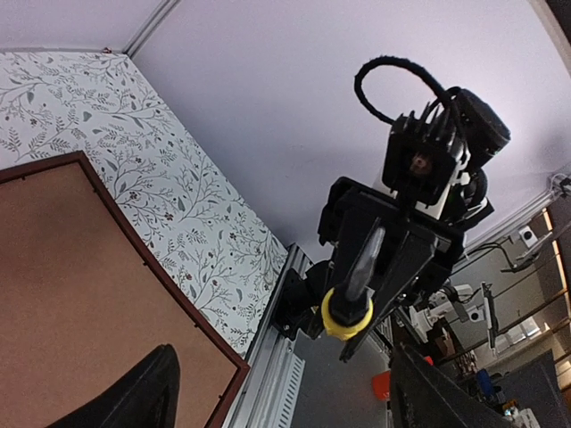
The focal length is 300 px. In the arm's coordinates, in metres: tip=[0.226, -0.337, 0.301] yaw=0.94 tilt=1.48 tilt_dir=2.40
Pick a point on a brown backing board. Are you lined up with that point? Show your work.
Brown backing board: at (90, 302)
Where the gripper would land, going straight down: (67, 419)
Offset right in the picture ≈ -0.029 m, ignoring height (the point only appears right of the landing spot because of the viewpoint)
Offset up in the picture ≈ 0.141 m
Picture right, in the arm's axes = (cos(yaw), sin(yaw)) = (cos(0.94), sin(0.94)) = (0.590, 0.808)
Picture up, in the arm's axes = (-sin(yaw), cos(yaw)) = (-0.808, 0.590)
Move = offset right × picture right + offset up × picture up = -0.029 × (0.590, 0.808) + 0.141 × (-0.808, 0.590) = (-0.131, 0.060) m
Goal = tip + move = (0.226, -0.337) + (-0.131, 0.060) = (0.095, -0.277) m
Distance to move = √((-0.131)² + 0.060²) = 0.144 m
Lined up (within 0.02 m)? 0.144 ≥ 0.02, so no
